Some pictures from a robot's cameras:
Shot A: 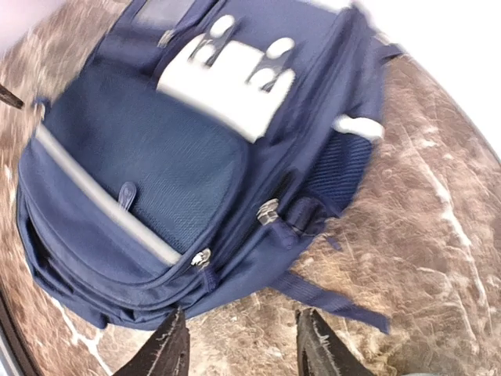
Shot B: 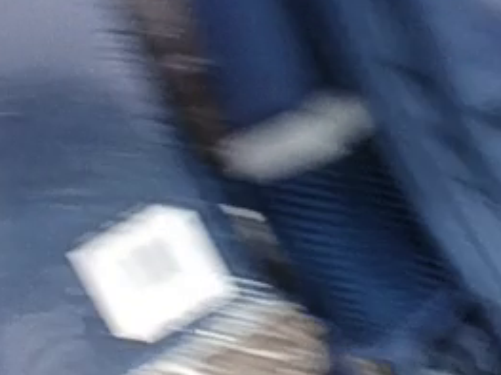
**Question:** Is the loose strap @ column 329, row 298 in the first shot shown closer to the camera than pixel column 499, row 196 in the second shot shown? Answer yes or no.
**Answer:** no

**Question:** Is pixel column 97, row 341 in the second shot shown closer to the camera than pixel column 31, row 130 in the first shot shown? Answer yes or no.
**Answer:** yes

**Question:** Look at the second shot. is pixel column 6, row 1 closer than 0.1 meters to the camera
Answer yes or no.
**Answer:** no

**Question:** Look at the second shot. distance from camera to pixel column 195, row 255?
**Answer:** ~0.212 meters

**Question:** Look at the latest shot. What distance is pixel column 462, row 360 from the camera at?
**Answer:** ~0.199 meters

